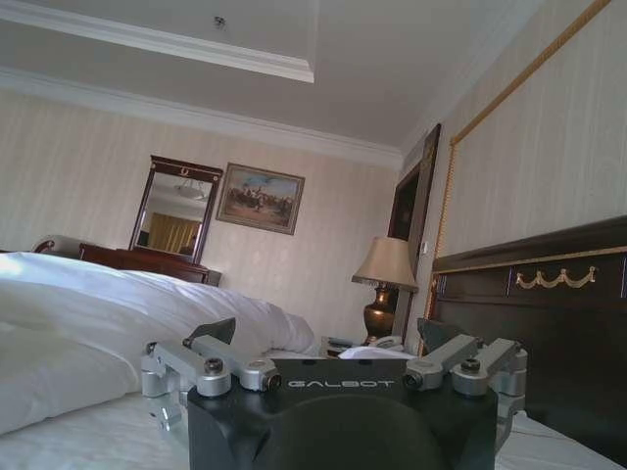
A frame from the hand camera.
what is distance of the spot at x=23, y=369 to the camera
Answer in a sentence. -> From the viewpoint of this photo, the spot at x=23, y=369 is 0.56 metres away.
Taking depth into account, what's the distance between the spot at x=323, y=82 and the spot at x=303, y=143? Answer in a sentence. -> distance from the spot at x=323, y=82 to the spot at x=303, y=143 is roughly 0.98 metres
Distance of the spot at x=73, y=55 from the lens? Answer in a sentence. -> The spot at x=73, y=55 lies at roughly 3.32 metres from the camera.
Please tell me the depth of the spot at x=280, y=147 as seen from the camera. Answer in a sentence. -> The camera is separated from the spot at x=280, y=147 by 3.91 metres.
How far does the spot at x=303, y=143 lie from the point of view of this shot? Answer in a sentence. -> The distance from the camera to the spot at x=303, y=143 is 3.92 metres.
